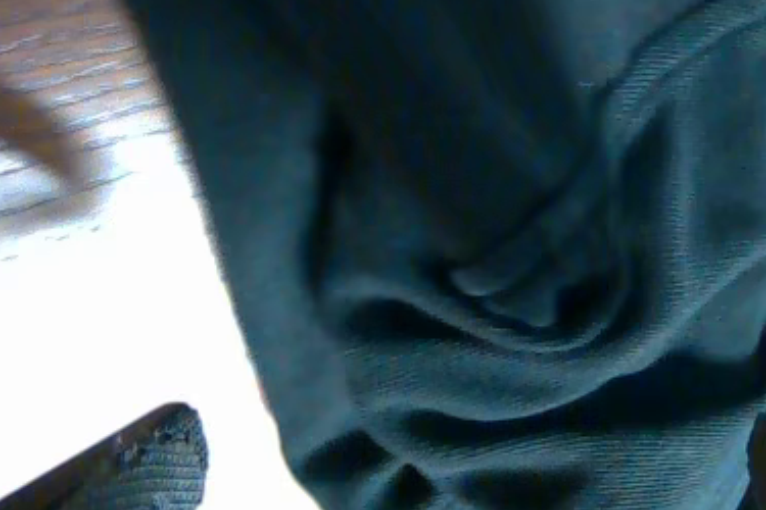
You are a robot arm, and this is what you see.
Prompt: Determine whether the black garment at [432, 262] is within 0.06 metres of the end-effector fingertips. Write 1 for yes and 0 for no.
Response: 1

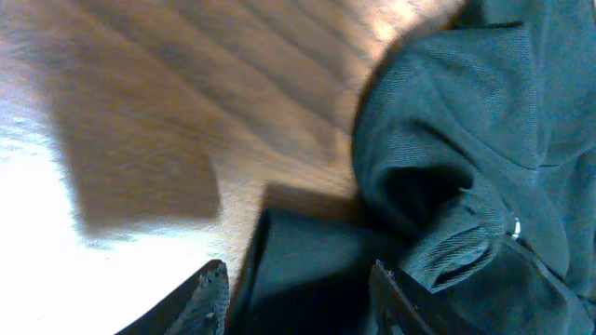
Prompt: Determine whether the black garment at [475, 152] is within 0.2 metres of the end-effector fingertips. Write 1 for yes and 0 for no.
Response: 1

